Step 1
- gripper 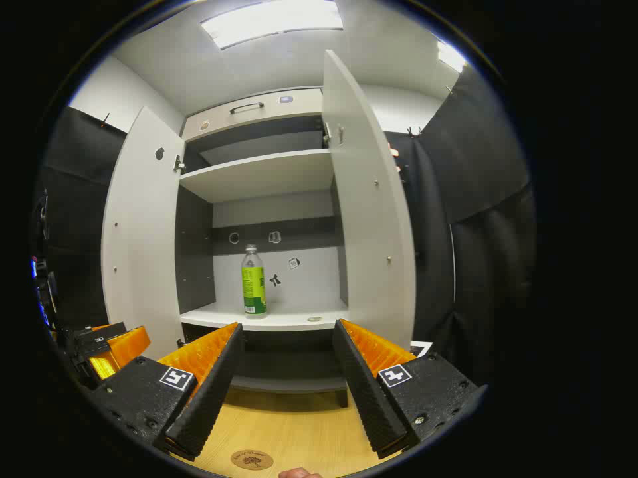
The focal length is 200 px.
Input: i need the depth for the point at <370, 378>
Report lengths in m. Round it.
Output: 0.07
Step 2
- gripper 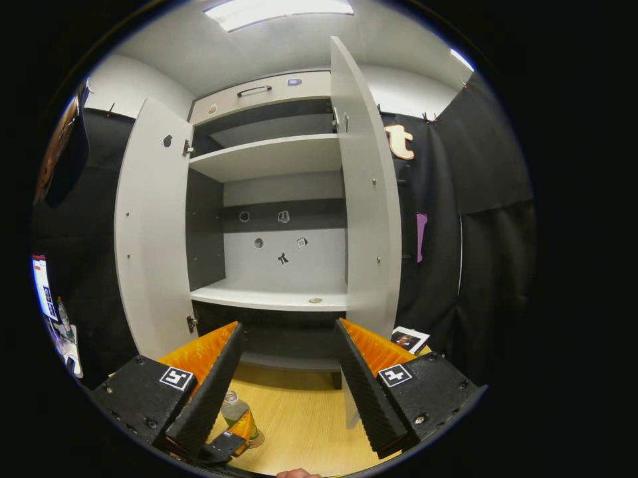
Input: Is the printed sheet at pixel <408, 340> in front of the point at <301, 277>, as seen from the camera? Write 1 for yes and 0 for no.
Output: 1
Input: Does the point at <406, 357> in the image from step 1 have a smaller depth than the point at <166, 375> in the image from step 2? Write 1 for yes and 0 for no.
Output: 0
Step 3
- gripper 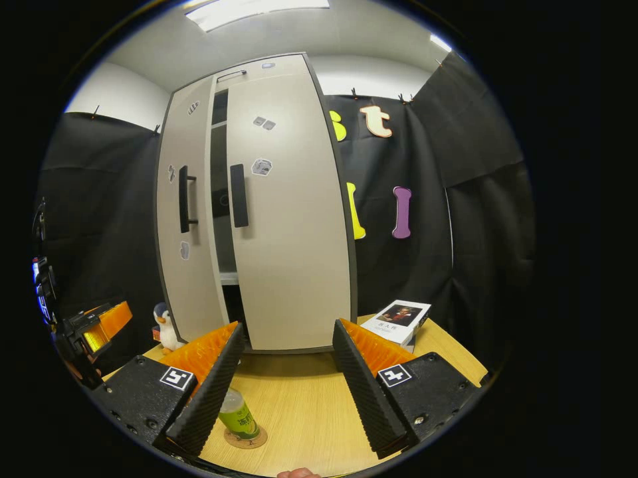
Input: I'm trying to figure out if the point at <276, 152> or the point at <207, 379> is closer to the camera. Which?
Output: point at <207, 379>
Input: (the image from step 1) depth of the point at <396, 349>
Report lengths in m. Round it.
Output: 0.10
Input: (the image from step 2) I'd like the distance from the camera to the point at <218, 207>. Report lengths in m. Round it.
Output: 0.74
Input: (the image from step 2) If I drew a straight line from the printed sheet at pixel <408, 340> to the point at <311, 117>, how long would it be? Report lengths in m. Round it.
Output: 0.87
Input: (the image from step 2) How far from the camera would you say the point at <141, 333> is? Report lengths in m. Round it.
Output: 0.27
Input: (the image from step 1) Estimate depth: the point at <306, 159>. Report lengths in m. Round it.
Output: 0.52
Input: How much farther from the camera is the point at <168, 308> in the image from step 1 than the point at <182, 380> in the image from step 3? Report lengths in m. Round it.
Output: 0.34
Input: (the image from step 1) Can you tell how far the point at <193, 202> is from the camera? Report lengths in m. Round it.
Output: 0.60
